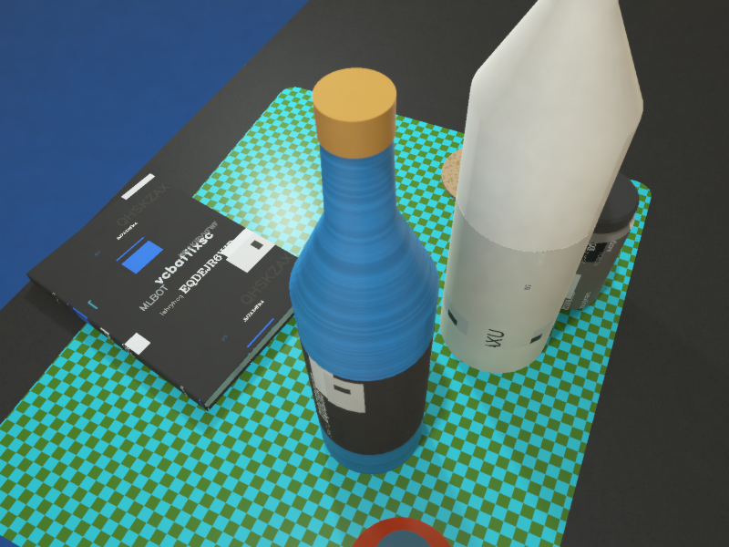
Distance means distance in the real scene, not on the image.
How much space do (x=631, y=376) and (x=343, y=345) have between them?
292 millimetres

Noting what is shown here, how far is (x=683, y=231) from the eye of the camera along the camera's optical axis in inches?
22.07

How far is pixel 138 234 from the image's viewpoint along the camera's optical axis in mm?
558

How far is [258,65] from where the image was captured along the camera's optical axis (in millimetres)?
729

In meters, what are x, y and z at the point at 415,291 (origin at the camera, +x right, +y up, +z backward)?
(0.024, -0.008, -0.284)

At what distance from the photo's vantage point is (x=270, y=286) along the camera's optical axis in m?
0.519

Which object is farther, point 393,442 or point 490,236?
point 393,442

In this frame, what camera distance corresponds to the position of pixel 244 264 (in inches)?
21.01

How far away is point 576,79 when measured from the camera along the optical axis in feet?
0.915

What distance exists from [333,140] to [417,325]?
4.34 inches

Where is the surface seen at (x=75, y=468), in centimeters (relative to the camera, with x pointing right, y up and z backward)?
(-21.2, -14.2, -44.7)

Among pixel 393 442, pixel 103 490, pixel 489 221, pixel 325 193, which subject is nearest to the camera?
pixel 325 193

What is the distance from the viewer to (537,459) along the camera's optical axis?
0.441 m

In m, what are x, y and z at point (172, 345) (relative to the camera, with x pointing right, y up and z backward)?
(-0.153, -0.057, -0.488)

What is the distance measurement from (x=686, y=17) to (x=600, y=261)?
1.607ft

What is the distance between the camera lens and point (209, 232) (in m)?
0.556

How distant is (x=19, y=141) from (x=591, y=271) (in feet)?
5.579

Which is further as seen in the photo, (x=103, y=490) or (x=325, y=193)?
(x=103, y=490)

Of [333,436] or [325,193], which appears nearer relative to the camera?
[325,193]

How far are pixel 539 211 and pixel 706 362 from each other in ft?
0.840

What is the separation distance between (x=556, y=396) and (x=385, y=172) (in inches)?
11.94

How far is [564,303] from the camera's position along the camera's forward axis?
0.500 meters

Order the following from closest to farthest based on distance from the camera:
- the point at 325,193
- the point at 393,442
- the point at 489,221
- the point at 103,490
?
the point at 325,193, the point at 489,221, the point at 393,442, the point at 103,490
